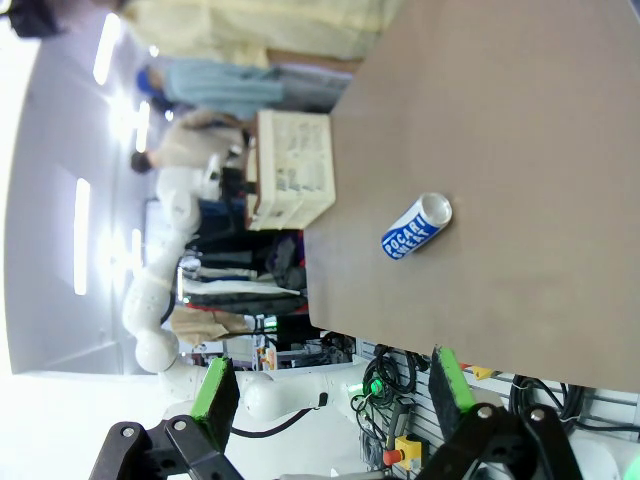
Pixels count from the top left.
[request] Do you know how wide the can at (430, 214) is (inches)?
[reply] Best guess: 2.0 inches.
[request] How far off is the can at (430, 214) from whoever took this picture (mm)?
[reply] 494 millimetres from the camera.
